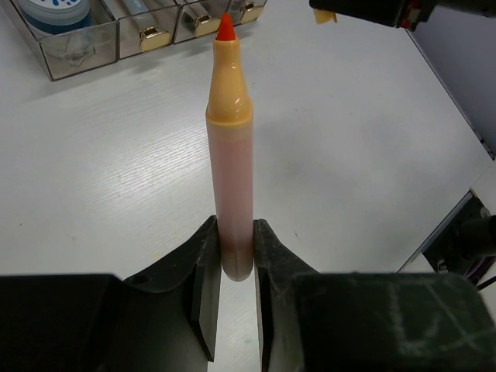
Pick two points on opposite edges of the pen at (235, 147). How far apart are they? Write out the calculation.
Real size ≈ 1.3 cm
Edge pixels: (208, 147), (253, 147)
Size in the image = 253 − 208 = 45 px
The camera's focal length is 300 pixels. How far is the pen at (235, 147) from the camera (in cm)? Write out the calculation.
Distance from the camera = focal length × real size ÷ size in the image = 300 × 1.3 ÷ 45 = 8.7 cm
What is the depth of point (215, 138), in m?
0.085
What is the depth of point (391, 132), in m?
0.525
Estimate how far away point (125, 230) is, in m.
0.311
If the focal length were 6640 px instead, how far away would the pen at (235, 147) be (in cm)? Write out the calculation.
Distance from the camera = focal length × real size ÷ size in the image = 6640 × 1.3 ÷ 45 = 191.8 cm
